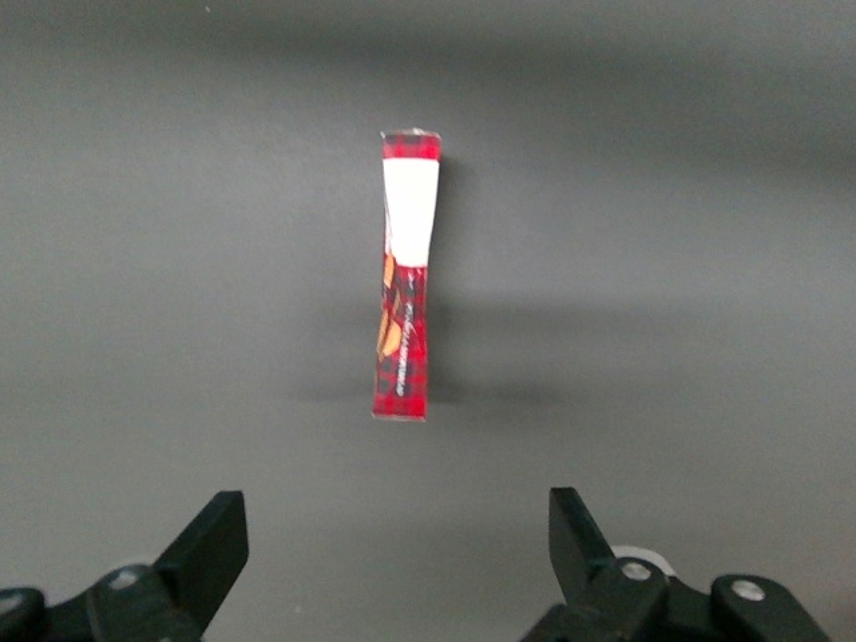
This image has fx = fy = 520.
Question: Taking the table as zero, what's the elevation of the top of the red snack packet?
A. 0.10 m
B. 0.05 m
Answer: A

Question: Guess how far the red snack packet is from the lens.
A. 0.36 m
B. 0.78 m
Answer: A

